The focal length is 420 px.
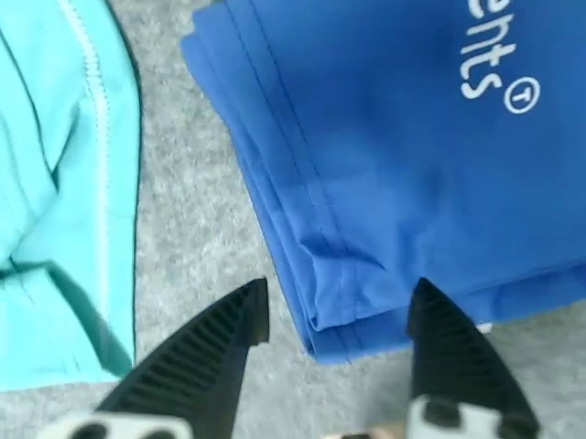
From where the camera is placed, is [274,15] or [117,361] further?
[117,361]

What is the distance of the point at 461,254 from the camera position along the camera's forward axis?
16.0 cm

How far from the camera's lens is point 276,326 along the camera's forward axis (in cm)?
17.7

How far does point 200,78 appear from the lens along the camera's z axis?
0.127m

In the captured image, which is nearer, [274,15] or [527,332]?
[274,15]

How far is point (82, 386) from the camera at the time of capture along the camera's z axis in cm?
19.3

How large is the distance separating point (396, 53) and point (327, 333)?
106 millimetres

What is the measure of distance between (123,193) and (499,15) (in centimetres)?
13.1

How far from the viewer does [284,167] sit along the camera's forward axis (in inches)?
5.56

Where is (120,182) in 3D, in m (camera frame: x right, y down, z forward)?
(-0.056, -0.011, 0.144)

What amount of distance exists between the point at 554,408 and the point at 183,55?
9.47 inches

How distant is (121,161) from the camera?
5.49 inches

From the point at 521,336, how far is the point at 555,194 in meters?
0.070

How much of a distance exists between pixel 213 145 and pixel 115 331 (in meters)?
0.095

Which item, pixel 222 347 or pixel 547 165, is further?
pixel 547 165

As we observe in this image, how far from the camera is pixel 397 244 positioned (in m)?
0.154

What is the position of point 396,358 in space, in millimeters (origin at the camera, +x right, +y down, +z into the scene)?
(50, 64, 185)

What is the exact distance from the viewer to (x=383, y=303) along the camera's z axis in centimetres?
16.2

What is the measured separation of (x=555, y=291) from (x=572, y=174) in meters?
0.050

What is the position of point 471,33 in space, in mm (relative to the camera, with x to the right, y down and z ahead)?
(55, -54, 123)

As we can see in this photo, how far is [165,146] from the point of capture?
0.138 m
